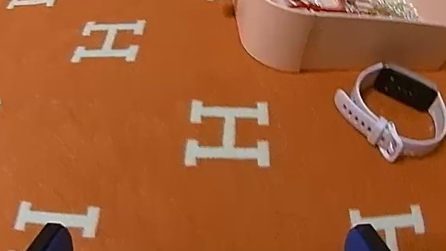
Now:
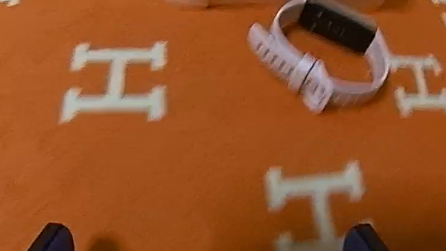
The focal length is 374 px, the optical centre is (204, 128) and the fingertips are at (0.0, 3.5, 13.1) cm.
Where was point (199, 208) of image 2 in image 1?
[300, 239]
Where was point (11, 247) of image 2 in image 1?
out of view
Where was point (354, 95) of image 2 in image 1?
[420, 146]
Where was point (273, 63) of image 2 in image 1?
[355, 122]
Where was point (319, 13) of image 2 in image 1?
[391, 78]
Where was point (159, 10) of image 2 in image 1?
[259, 73]
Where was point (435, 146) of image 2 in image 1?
out of view
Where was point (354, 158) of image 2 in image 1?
[417, 201]
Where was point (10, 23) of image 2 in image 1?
[128, 77]
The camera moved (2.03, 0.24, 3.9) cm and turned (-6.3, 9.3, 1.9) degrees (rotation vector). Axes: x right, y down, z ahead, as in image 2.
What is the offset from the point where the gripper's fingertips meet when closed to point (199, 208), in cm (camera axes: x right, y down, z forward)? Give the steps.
In image 1: (300, 239)
Lens distortion: too large to triangulate
Depth by eye ≈ 14.5 cm
Right of the camera = (x - centre x) · depth / focal length = (199 - 204) · 14.5 / 374 = -0.2 cm
Down from the camera = (y - centre y) · depth / focal length = (208 - 128) · 14.5 / 374 = 3.1 cm
Offset = (right, down, depth) - fingertips = (-0.2, 3.1, 14.5) - (0.0, 3.5, 13.1) = (-0.2, -0.4, 1.4) cm
Is that point where the fingertips would close? maybe
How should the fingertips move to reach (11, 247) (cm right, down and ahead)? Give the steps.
In image 1: out of view, so can't triangulate
Depth by eye ≈ 12.5 cm
Right of the camera ≈ -7.4 cm
Down from the camera ≈ 4.6 cm
Offset = (right, down, depth) - fingertips = (-7.4, 4.6, 12.5) - (0.0, 3.5, 13.1) = (-7.4, 1.1, -0.6) cm
Is that point where the fingertips would close? no
